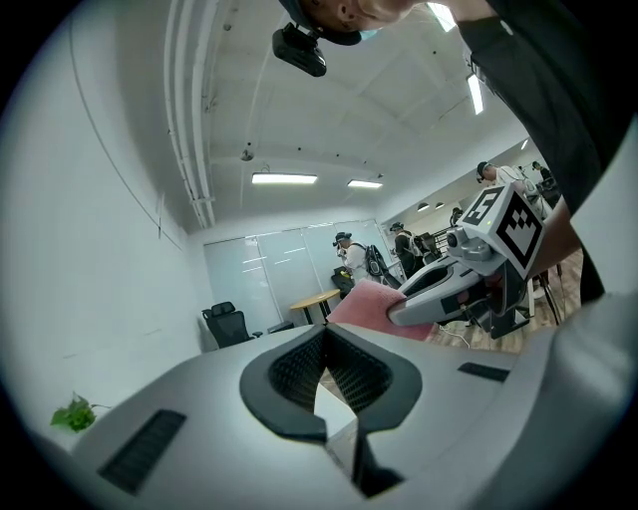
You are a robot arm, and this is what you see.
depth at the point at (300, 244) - 3719 millimeters
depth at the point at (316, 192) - 4418 millimeters
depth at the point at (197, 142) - 1102 millimeters
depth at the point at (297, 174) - 2563 millimeters
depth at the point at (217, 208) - 2923 millimeters
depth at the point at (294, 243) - 3647 millimeters
